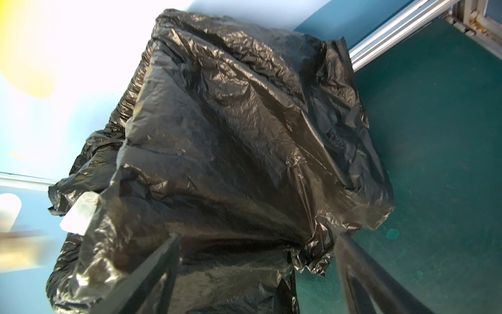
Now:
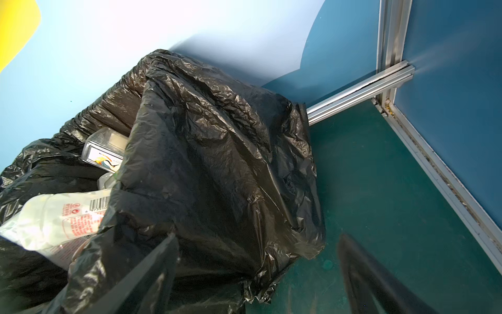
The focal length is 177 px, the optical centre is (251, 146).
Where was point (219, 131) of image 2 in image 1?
[240, 85]
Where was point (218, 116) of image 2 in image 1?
[234, 65]
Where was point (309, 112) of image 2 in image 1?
[352, 55]
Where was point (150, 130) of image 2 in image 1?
[156, 86]
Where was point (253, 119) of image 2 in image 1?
[278, 66]
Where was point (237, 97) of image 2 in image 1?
[254, 43]
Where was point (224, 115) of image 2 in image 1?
[242, 64]
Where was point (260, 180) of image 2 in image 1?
[297, 138]
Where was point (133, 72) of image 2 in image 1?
[149, 45]
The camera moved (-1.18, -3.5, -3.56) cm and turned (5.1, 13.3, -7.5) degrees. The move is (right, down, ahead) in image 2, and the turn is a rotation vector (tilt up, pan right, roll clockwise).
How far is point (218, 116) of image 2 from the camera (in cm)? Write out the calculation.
Match in image 1: (234, 65)
Lens distortion: small, but non-square pixels can throw off triangulation
Estimated depth ≈ 23.3 cm
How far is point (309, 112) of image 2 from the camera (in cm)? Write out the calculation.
Match in image 1: (352, 55)
Lens distortion: small, but non-square pixels can throw off triangulation
Estimated depth ≈ 43.4 cm
